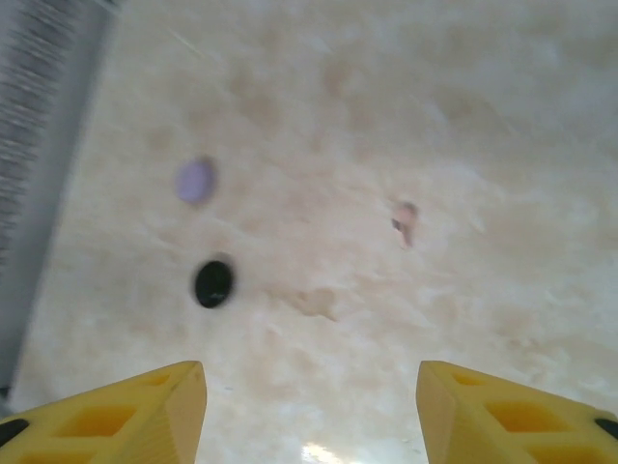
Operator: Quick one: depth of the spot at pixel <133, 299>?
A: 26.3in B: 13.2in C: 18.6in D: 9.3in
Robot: C
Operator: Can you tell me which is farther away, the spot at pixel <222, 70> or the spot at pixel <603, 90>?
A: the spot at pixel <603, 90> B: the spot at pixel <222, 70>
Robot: B
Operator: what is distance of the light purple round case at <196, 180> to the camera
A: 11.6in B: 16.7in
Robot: B
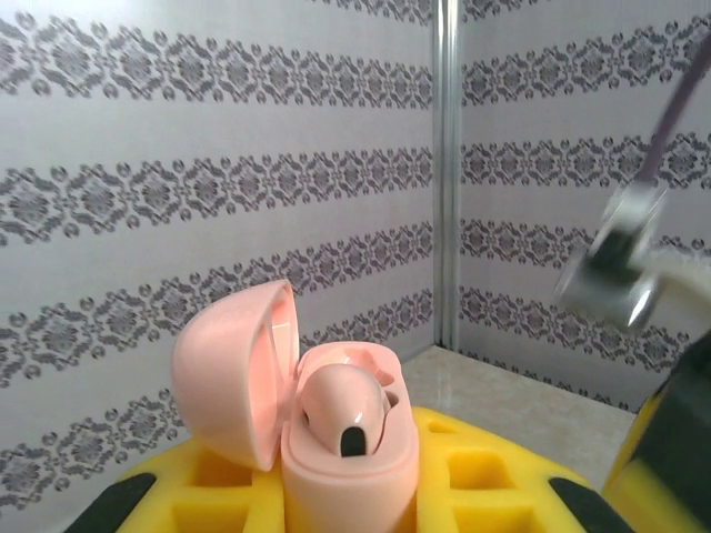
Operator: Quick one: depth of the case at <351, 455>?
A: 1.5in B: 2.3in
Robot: B
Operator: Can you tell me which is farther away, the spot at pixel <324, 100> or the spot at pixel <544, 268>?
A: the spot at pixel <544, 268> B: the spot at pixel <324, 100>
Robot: A
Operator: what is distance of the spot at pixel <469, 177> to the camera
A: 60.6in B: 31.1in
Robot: B
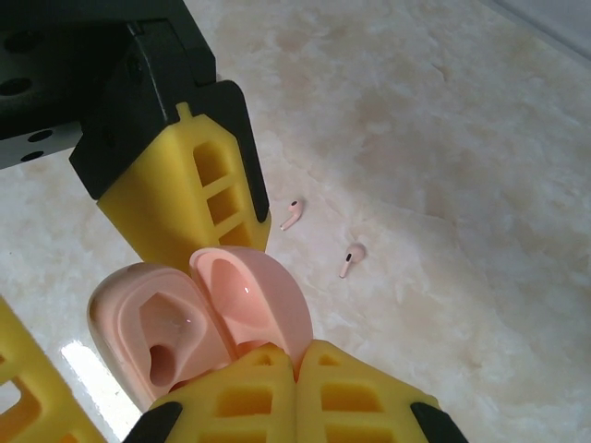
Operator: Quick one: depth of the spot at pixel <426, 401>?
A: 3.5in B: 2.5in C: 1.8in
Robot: B
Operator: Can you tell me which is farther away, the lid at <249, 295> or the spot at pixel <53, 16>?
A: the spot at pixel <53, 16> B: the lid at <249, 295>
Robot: B
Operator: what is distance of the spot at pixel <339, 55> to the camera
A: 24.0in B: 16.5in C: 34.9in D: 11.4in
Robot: B
